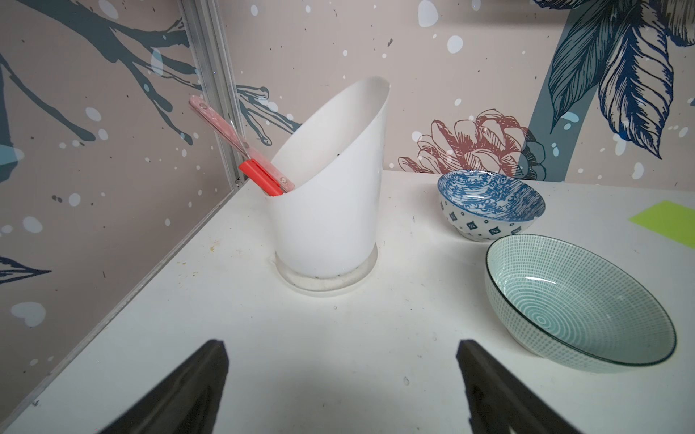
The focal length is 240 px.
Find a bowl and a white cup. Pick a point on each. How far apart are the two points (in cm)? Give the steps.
Bowl: at (573, 308), depth ≈ 20.6 cm
White cup: at (331, 136), depth ≈ 26.0 cm
Gap across the image ≈ 25.7 cm
Depth gap = 26.0 - 20.6 = 5.4 cm
Distance = √(gap across the image² + depth gap²) = √(25.7² + 5.4²) = 26.3 cm
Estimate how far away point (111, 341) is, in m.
0.212
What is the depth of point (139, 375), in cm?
18.9
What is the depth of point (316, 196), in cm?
17.8
